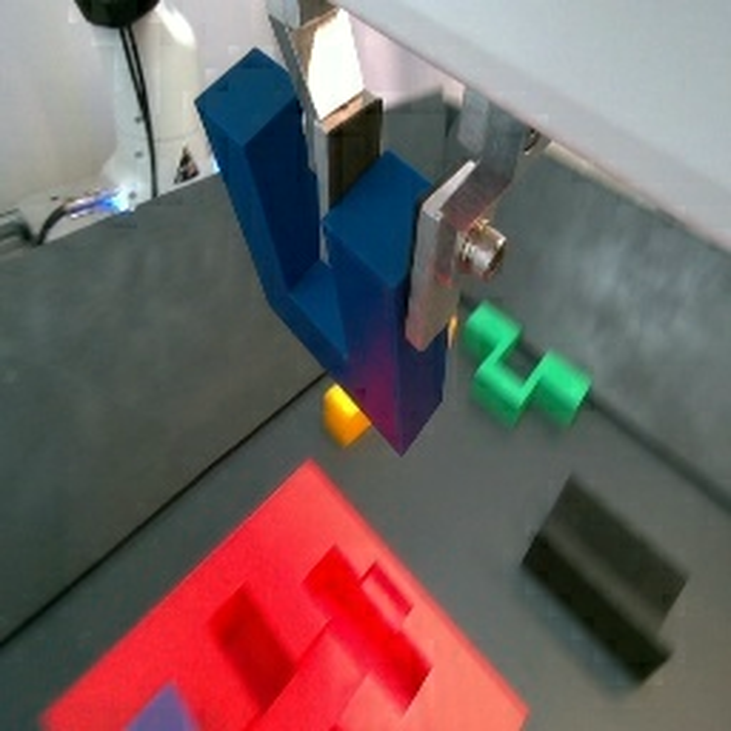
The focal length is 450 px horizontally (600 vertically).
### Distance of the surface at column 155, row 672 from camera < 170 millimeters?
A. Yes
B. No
B.

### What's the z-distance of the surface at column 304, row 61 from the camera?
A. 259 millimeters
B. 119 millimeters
B.

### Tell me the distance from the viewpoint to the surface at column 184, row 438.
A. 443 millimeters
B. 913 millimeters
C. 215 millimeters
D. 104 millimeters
A.

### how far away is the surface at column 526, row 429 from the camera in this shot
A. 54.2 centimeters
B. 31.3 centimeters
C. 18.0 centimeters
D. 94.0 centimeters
A.

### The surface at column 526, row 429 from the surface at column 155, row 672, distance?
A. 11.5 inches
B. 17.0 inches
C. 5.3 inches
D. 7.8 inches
B.

